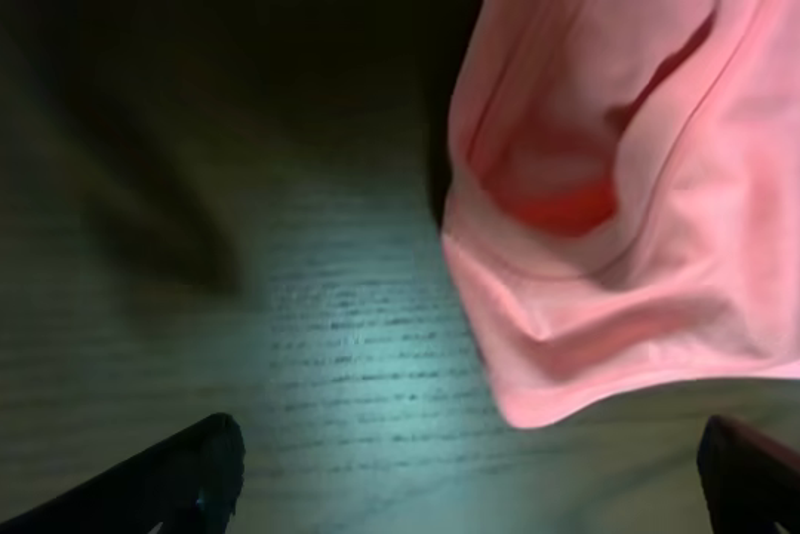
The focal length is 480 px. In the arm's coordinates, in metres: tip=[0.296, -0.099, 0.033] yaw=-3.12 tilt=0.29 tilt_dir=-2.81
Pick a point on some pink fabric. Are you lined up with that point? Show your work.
Pink fabric: at (688, 235)
Going straight down, the gripper lands at: (416, 331)
Error right in the image: about 0.081 m
Error up in the image: about 0.024 m
Image right, in the arm's axes = (cos(yaw), sin(yaw)) = (cos(-3.12), sin(-3.12)) = (-1.000, -0.022)
Image up, in the arm's axes = (-sin(yaw), cos(yaw)) = (0.022, -1.000)
Move = error right * image right + error up * image up = 0.081 * (-1.000, -0.022) + 0.024 * (0.022, -1.000) = (-0.080, -0.026) m
New position = tip + move = (0.296, -0.099) + (-0.080, -0.026) = (0.216, -0.125) m
Distance to move = sqrt((-0.080)^2 + (-0.026)^2) = 0.084 m
Lined up (within 0.02 m)? 0.084 >= 0.02, so no
